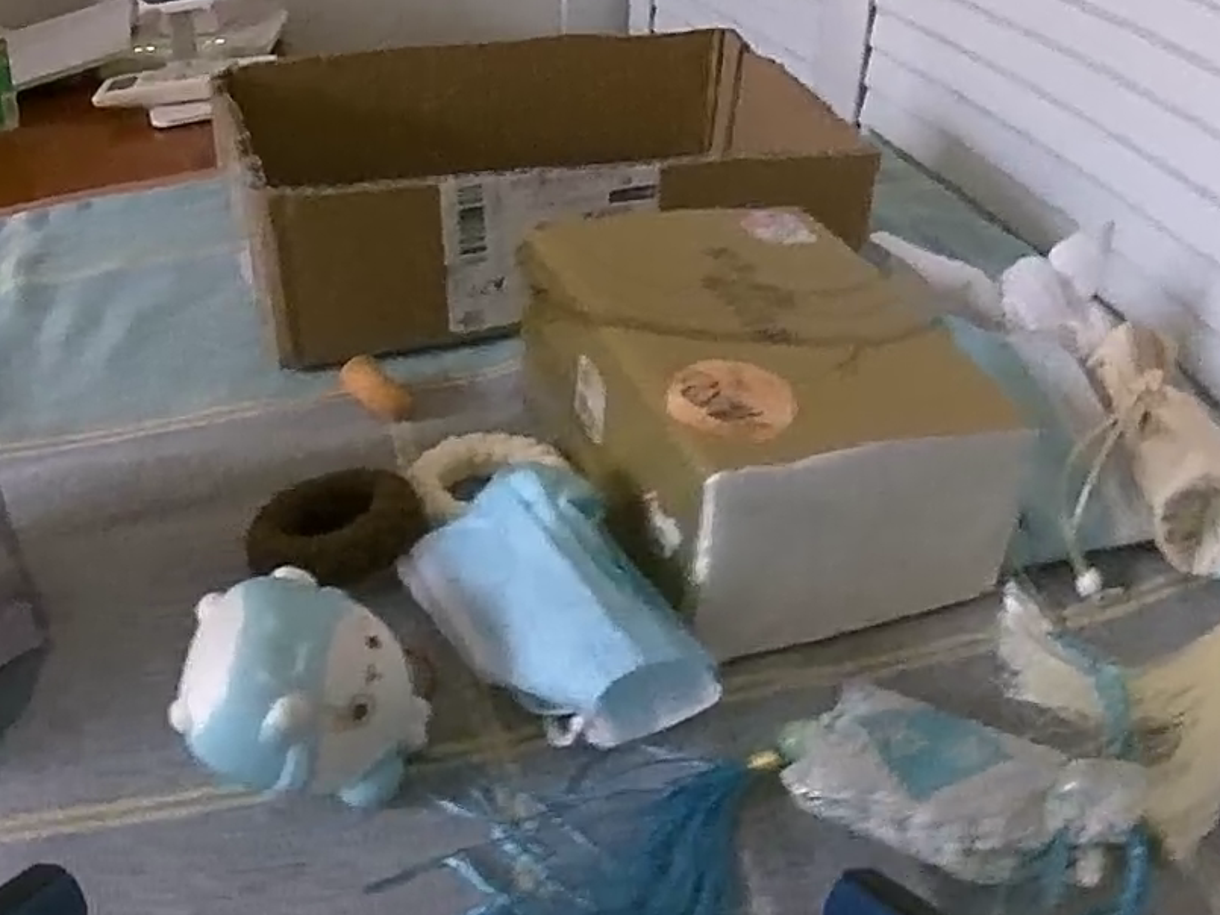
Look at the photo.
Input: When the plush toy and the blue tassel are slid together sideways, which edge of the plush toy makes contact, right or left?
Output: Right.
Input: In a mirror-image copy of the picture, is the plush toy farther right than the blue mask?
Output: Yes.
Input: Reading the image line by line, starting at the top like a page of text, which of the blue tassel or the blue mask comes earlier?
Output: The blue mask.
